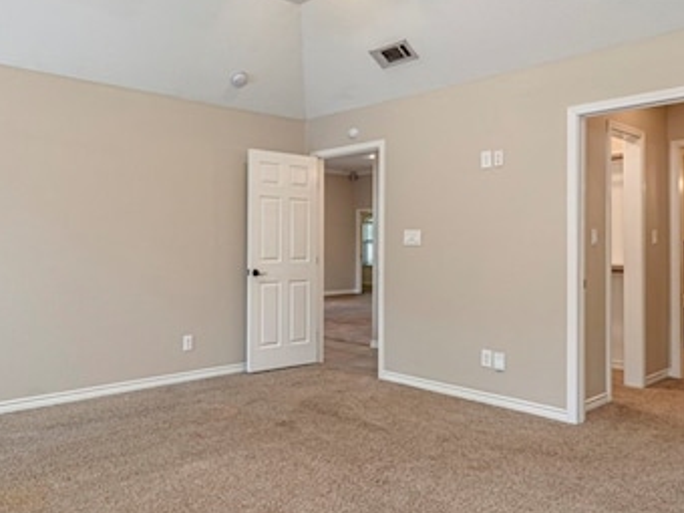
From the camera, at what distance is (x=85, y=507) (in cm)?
244

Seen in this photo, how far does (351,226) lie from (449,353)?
8.36 m

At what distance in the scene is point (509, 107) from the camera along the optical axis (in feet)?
14.3

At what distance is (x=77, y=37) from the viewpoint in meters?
3.83

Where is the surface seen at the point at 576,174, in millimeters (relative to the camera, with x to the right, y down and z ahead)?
(1532, -544, 4056)

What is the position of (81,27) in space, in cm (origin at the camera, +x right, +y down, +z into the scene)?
(-181, -159, 378)

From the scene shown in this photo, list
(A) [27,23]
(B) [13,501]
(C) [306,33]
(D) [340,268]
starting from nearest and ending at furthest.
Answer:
(B) [13,501], (A) [27,23], (C) [306,33], (D) [340,268]

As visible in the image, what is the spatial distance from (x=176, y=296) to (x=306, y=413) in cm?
157

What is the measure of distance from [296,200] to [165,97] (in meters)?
1.55

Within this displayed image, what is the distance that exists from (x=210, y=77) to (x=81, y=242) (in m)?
1.75

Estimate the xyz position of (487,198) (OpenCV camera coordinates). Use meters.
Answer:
(1.07, -0.43, 4.48)

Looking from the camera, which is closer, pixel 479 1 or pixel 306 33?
pixel 479 1

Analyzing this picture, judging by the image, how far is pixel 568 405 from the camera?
406cm

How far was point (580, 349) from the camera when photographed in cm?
404

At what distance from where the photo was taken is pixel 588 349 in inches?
173

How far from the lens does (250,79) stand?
4.95 m

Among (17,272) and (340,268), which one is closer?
(17,272)

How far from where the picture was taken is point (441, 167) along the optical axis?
475 cm

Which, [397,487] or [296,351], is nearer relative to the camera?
[397,487]

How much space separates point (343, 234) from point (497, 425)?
353 inches

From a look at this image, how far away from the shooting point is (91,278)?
4194mm

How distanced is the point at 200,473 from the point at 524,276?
2.66m

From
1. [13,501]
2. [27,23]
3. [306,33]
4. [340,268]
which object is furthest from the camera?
[340,268]
